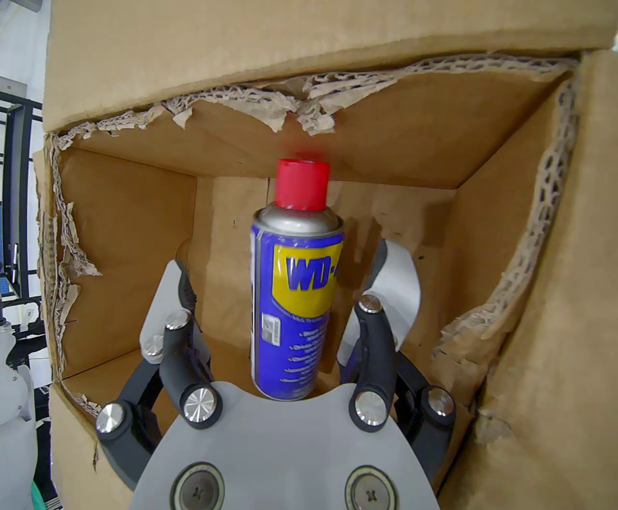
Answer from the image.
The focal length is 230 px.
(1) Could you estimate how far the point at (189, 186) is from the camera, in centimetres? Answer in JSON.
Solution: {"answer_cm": 27.3}
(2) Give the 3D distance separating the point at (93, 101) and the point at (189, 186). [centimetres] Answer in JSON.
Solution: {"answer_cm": 17.2}
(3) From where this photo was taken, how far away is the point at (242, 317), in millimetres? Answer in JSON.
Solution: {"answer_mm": 287}
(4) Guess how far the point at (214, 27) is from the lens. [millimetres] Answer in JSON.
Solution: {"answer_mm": 71}
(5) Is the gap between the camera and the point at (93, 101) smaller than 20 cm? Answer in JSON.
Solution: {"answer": true}
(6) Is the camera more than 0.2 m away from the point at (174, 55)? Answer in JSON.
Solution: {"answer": false}
